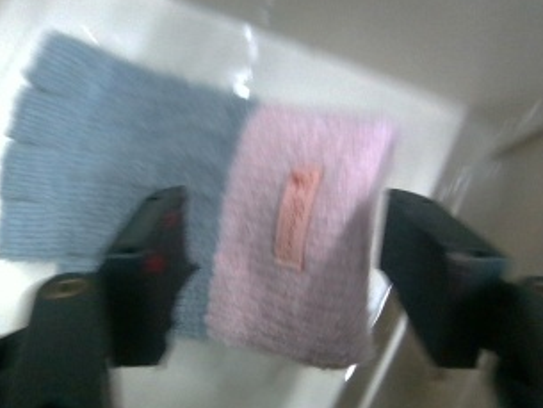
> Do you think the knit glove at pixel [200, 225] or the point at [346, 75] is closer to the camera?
the knit glove at pixel [200, 225]
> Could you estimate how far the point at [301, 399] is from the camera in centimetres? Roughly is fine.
~15 centimeters
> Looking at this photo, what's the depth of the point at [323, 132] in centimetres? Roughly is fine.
~12 centimeters
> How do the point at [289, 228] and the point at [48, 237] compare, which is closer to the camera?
the point at [289, 228]
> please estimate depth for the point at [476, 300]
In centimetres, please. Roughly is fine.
~7 centimeters
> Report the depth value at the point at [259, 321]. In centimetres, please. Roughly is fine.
~11 centimeters
